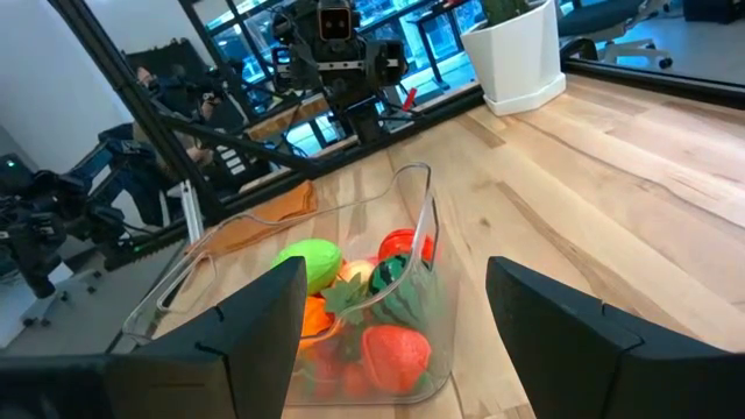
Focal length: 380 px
Depth to the red toy strawberry near (397, 350), please.
A. 10.0 in
B. 5.8 in
C. 3.4 in
A
How far do the fingertips need to slide left or right to match up with the light green fruit?
A. right 2.2 in
B. left 2.2 in
B
The light green fruit — depth?
A. 7.1 in
B. 23.1 in
C. 3.9 in
D. 12.8 in
D
